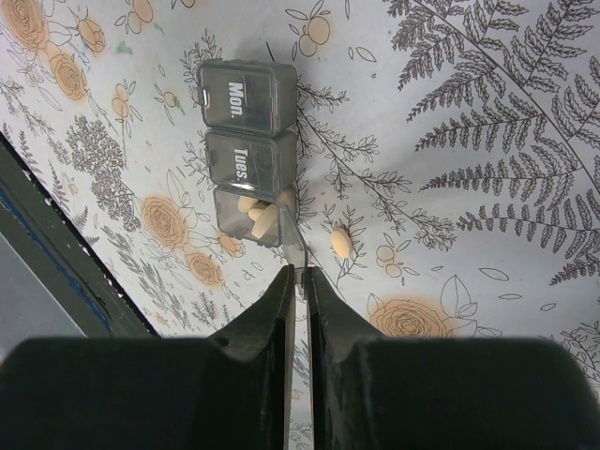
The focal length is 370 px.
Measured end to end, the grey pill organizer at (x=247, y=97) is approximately nine centimetres.
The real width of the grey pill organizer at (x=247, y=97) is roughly four centimetres.
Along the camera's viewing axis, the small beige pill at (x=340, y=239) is nineteen centimetres out.
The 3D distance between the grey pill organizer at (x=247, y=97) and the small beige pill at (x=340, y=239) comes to eight centimetres.
